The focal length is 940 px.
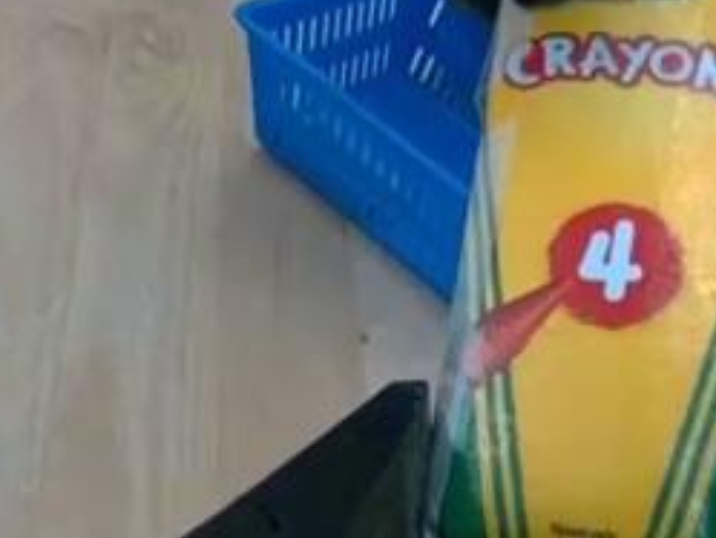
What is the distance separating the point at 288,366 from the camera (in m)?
0.308

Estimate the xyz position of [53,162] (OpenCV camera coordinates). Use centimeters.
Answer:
(-10.7, -3.8, 34.8)

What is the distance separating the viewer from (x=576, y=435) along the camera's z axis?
0.303 feet

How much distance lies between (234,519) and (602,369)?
0.042 meters

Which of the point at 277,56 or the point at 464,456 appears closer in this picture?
the point at 464,456

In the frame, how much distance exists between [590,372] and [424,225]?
0.767 feet

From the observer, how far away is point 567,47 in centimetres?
10.9

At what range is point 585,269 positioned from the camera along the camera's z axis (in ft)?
0.323

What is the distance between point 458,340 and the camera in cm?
10.2

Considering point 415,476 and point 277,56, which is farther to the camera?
point 277,56

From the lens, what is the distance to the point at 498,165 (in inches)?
4.19

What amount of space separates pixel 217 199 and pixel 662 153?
26.7 centimetres

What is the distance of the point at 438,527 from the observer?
9.5 centimetres

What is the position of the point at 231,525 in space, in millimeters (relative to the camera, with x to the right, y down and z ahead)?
(-9, 19, 71)

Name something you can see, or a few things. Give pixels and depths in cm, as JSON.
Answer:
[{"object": "small yellow crayon box", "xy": [622, 225], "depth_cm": 9.9}]

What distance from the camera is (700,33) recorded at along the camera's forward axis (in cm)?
10.7

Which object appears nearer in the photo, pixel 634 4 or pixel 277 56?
pixel 634 4
